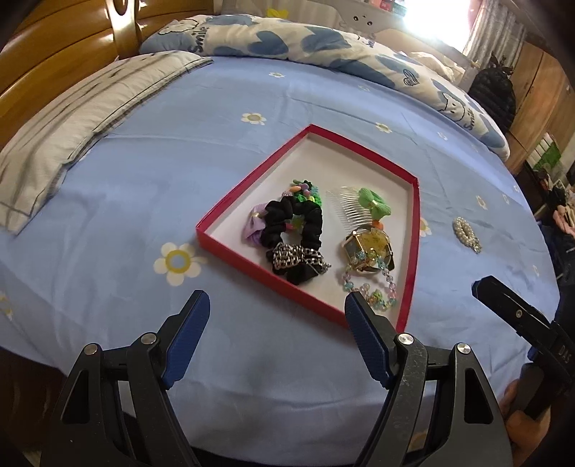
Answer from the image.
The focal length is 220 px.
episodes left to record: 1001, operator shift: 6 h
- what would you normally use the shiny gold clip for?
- Holding hair in place.
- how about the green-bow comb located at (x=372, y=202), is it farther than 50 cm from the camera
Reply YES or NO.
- NO
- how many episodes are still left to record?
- There are 1001 episodes left to record.
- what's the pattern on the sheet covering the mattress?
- It has scattered flowers with pale petals and yellowish centers.
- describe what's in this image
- A red-rimmed tray of hair accessories sits on a blue floral bedsheet, with black gripper fingers at the bottom and right edges and a wooden headboard at the upper left.
